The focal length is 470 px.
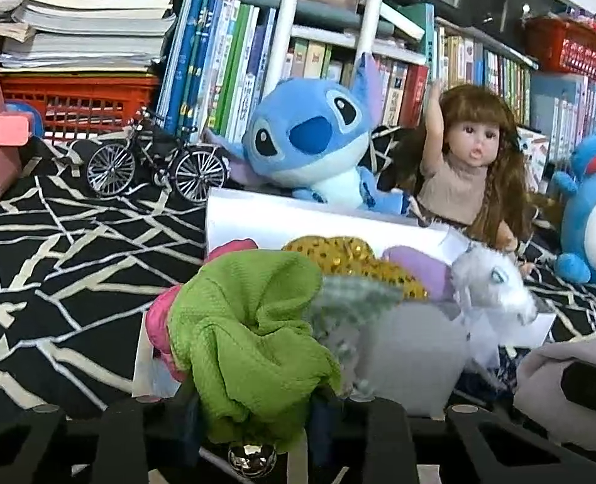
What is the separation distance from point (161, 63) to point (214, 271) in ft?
1.55

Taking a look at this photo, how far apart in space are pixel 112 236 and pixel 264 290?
0.946 feet

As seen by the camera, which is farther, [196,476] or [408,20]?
[408,20]

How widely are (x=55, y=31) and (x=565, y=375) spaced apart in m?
0.60

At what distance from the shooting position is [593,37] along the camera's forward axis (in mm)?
672

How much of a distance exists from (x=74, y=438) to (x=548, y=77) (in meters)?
0.90

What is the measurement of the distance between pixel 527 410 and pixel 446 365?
0.182 feet

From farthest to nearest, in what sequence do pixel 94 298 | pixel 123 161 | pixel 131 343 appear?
pixel 123 161 → pixel 94 298 → pixel 131 343

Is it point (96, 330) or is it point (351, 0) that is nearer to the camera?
point (96, 330)

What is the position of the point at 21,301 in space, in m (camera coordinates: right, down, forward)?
(-0.183, 0.038, 0.271)

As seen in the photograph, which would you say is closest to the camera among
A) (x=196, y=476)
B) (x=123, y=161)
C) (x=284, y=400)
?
(x=284, y=400)

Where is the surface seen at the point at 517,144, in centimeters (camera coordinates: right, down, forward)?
(29.1, -13.0, 56.6)

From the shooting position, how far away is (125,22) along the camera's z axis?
0.49 meters

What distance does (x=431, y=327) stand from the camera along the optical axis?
0.872 feet

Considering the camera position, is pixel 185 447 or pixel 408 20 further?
pixel 408 20

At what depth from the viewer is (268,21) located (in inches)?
22.60

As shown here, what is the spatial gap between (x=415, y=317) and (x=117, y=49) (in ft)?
1.50

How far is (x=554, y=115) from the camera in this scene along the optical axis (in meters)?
0.68

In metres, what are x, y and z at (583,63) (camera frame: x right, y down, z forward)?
(0.524, -0.327, 0.694)

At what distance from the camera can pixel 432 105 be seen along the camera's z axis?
0.56 m

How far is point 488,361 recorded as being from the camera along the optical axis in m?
0.26

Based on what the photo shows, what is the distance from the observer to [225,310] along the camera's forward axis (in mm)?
146

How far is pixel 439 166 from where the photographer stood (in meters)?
0.59
